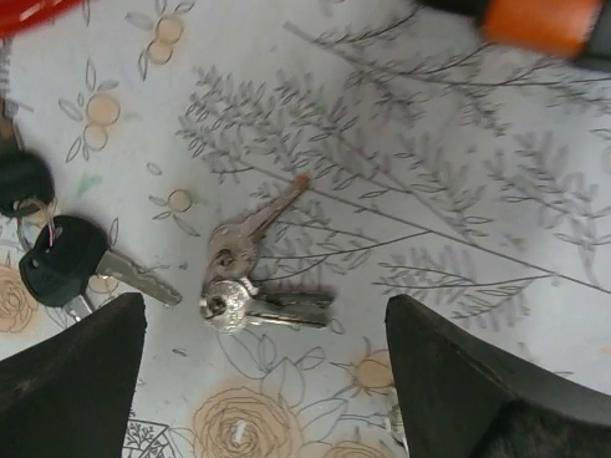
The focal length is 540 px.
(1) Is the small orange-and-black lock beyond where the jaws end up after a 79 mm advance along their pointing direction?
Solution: Nope.
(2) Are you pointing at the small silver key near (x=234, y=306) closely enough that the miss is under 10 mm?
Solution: Nope.
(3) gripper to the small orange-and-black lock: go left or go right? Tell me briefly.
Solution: My answer: right.
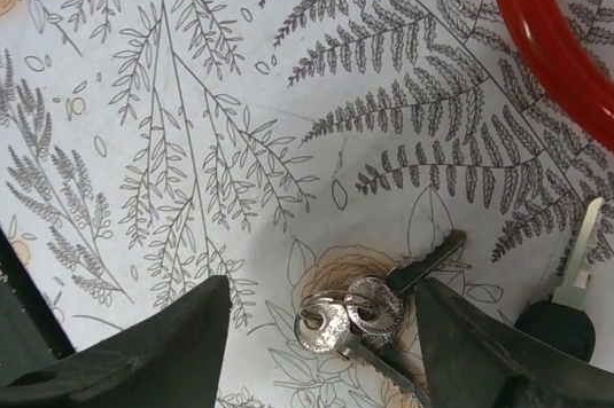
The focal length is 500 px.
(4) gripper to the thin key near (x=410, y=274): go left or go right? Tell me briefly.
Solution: My answer: right.
